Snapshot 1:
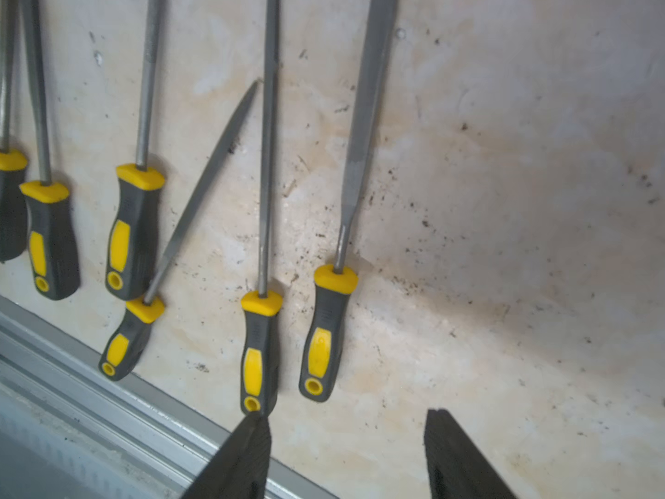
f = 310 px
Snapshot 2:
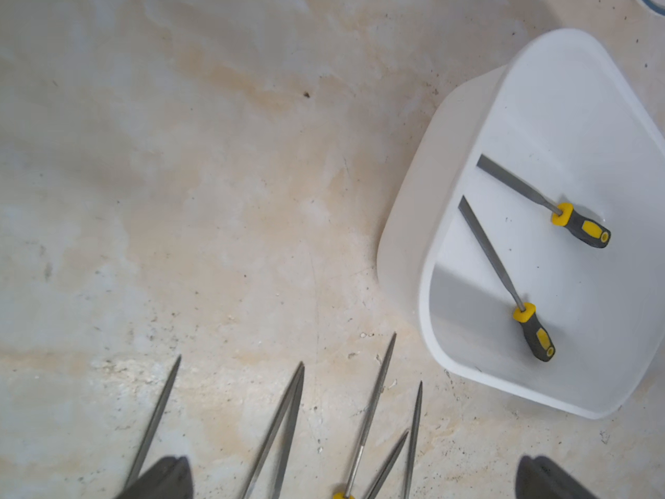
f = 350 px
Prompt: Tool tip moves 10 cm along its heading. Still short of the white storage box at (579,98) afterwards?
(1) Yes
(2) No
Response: 1

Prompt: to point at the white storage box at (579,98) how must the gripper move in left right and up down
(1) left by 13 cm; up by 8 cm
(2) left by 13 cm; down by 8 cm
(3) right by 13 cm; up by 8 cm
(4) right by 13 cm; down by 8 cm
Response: 3

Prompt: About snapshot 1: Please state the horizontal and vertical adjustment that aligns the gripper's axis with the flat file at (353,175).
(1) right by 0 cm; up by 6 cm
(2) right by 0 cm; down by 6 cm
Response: 1

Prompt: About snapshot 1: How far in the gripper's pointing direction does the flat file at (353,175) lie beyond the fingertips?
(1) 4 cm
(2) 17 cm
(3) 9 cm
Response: 1

